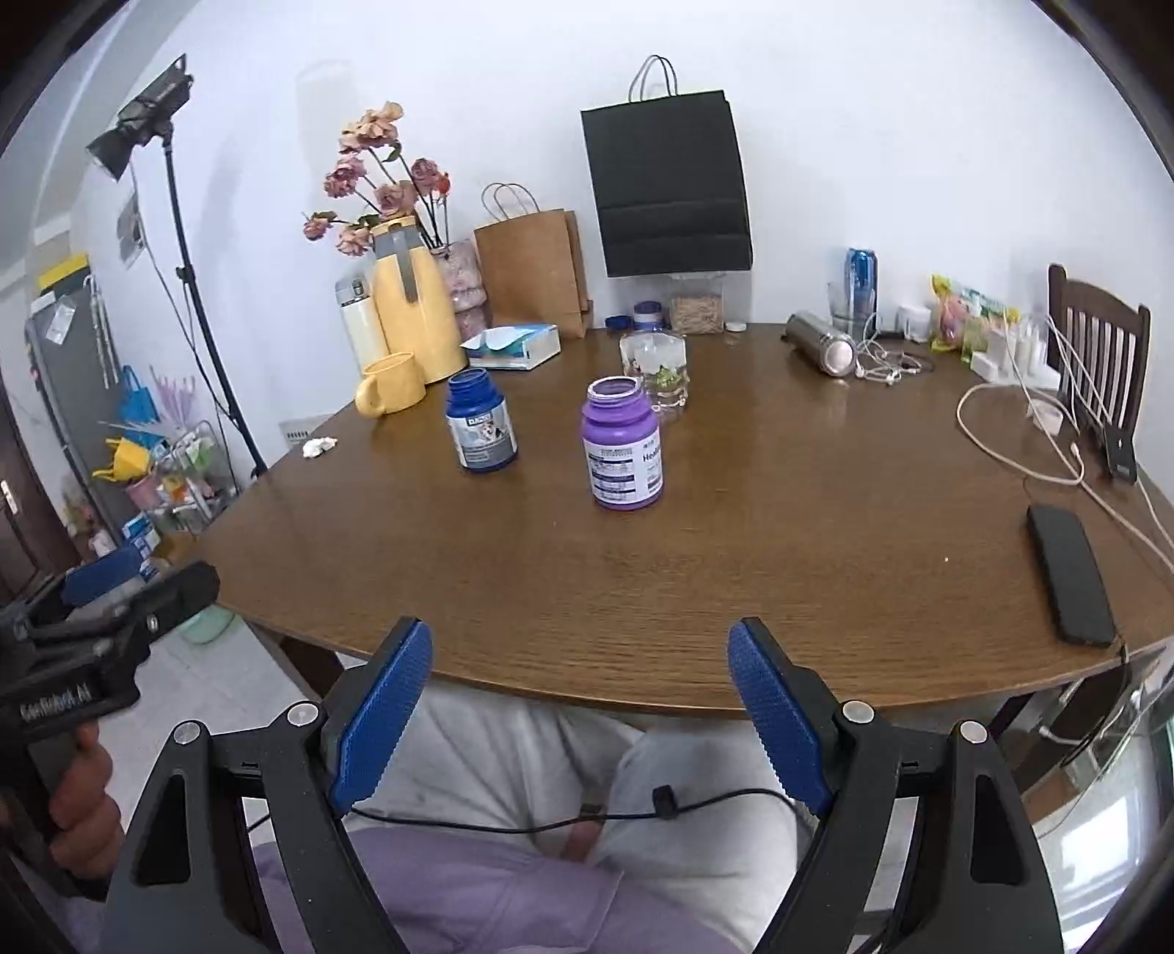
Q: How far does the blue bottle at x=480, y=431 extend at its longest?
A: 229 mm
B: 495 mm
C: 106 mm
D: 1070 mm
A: C
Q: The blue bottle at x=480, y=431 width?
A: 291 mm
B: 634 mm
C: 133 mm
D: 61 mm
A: D
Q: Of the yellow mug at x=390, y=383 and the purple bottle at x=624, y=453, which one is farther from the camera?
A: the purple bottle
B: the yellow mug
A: B
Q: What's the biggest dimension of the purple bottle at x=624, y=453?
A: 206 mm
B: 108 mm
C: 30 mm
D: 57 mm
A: B
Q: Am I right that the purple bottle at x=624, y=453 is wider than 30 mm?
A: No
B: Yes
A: B
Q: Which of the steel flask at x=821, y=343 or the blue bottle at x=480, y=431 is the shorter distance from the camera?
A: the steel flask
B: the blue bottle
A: B
